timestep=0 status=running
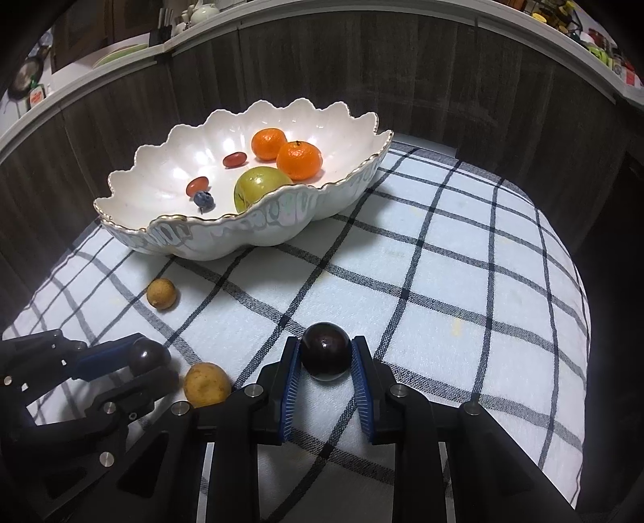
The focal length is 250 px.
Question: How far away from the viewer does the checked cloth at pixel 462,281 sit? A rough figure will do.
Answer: approximately 0.16 m

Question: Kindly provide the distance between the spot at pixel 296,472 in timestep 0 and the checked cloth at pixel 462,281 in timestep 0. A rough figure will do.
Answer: approximately 0.16 m

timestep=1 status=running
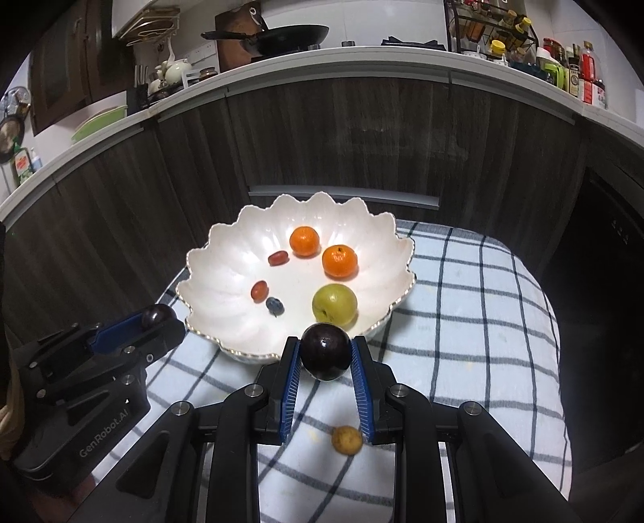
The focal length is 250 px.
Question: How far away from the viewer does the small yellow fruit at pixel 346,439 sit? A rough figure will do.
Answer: approximately 0.17 m

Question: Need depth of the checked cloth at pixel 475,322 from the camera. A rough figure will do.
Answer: approximately 0.26 m

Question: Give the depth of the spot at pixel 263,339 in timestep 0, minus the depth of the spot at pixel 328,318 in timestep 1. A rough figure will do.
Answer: -0.11 m

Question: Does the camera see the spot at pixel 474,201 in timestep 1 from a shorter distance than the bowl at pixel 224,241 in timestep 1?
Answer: nope

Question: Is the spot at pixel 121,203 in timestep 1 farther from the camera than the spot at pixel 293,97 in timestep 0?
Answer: yep

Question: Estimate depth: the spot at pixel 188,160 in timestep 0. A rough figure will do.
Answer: approximately 0.26 m

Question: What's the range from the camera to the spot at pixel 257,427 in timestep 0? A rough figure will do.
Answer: approximately 0.07 m

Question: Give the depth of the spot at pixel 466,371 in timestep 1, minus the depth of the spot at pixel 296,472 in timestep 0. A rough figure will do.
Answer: 0.13 m

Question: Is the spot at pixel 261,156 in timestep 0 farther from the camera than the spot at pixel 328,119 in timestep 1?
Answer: nope

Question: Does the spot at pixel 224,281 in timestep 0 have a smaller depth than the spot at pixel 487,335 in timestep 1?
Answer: yep

